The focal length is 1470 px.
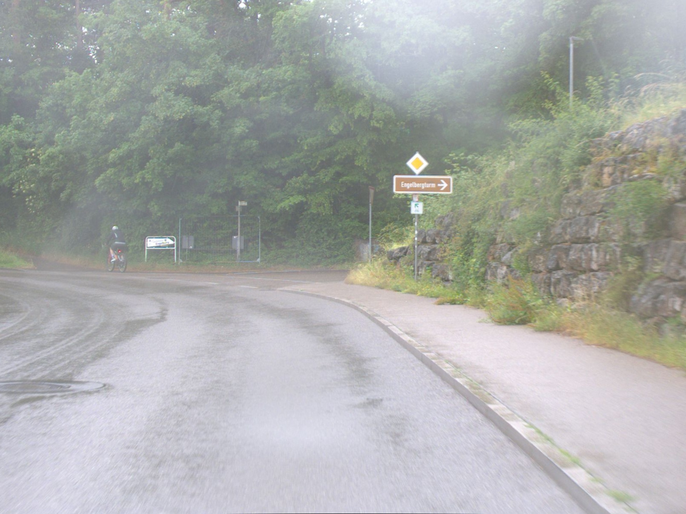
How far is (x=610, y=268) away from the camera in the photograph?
21164mm

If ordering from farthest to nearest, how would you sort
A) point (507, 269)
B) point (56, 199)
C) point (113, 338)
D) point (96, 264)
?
point (56, 199), point (96, 264), point (507, 269), point (113, 338)

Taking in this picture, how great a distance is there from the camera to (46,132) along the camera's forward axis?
66.5 meters

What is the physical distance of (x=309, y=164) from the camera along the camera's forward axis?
56669mm

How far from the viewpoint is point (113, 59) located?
72.2m

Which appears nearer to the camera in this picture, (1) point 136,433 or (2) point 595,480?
(2) point 595,480

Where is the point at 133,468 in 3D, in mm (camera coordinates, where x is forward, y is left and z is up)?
(9747, 1392, -1394)

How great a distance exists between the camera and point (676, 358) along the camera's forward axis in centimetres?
1589

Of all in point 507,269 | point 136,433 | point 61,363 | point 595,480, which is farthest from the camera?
point 507,269

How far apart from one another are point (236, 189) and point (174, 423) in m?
44.7

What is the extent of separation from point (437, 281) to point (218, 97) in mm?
23746

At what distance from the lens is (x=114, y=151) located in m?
60.2

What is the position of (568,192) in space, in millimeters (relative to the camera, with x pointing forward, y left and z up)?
(25813, -3961, 1123)

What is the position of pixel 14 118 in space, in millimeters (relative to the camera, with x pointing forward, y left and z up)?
(70184, 15699, 6581)

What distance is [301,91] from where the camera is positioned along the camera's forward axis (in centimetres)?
5636

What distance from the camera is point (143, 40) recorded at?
5721cm

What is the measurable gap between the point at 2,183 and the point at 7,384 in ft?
181

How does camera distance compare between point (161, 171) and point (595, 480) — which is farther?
point (161, 171)

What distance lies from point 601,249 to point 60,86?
173 ft

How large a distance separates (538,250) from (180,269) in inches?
1271

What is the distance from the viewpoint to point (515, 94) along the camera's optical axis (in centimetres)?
5585

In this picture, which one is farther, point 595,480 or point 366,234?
point 366,234

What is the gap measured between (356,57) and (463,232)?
755 inches
